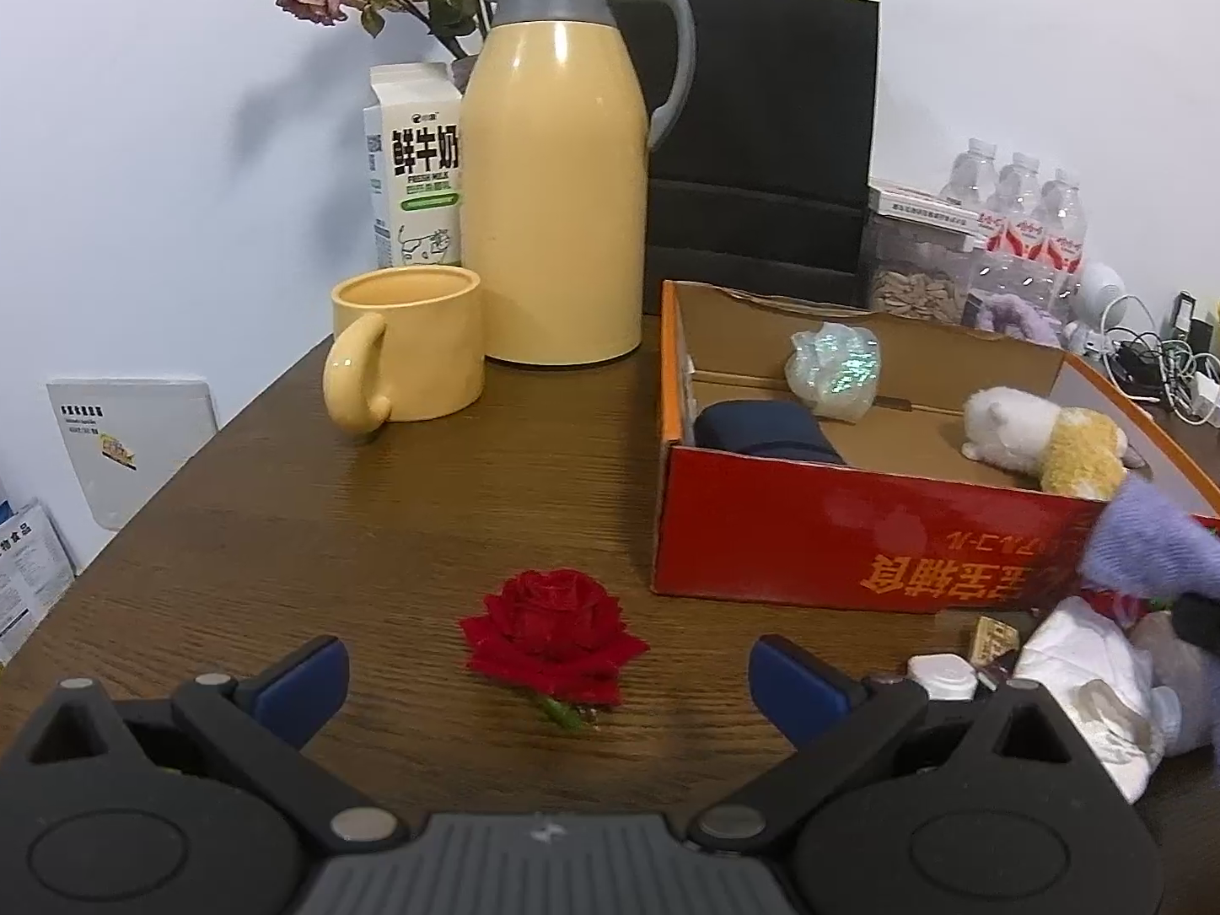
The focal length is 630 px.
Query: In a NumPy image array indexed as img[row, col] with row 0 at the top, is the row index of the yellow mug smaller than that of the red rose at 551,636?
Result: yes
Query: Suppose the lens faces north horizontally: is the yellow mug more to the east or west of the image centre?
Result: west
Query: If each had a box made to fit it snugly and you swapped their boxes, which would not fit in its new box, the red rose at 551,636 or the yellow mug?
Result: the yellow mug
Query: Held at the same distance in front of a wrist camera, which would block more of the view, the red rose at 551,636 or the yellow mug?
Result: the yellow mug
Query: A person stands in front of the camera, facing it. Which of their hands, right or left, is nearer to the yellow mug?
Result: right
